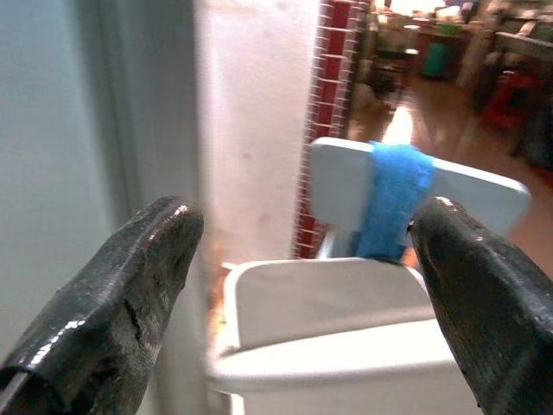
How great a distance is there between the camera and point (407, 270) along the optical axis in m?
0.657

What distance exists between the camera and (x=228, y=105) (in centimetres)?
84.9

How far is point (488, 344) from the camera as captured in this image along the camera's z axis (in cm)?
6.7

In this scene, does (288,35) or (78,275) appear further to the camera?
(288,35)

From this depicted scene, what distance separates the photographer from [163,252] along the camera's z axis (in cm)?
7.6

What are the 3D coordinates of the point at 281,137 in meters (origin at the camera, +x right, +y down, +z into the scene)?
(0.009, -0.166, 0.853)

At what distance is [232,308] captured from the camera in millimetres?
563

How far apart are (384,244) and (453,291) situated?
0.610 m

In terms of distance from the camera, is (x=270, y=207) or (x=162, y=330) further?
(x=270, y=207)

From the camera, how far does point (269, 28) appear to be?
0.745 metres

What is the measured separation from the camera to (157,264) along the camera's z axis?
73mm

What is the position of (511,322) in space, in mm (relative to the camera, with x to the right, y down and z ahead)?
(41, 21, 61)

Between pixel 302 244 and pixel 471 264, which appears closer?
pixel 471 264

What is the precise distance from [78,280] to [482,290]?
0.253ft

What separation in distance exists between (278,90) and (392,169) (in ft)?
1.167

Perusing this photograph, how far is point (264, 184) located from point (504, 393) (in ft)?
2.844

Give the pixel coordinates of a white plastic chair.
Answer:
[346,311]

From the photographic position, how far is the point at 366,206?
26.19 inches
